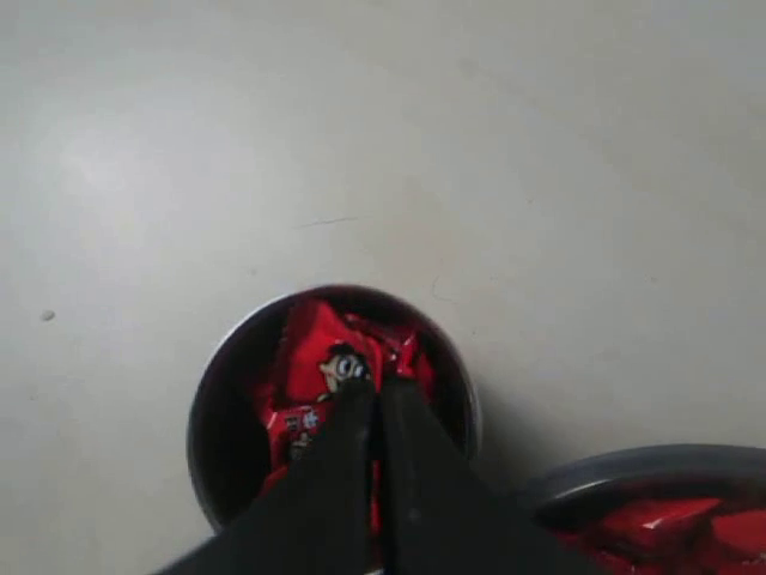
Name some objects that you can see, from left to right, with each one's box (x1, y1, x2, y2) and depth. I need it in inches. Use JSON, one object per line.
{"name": "dark round bowl", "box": [187, 285, 481, 531], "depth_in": 5.6}
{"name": "red candy packet", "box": [260, 402, 332, 470], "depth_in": 5.5}
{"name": "red candy packet", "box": [273, 299, 383, 405], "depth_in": 5.6}
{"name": "dark round bowl", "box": [513, 444, 766, 532], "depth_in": 6.5}
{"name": "red candy packet", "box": [598, 498, 721, 557], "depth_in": 6.7}

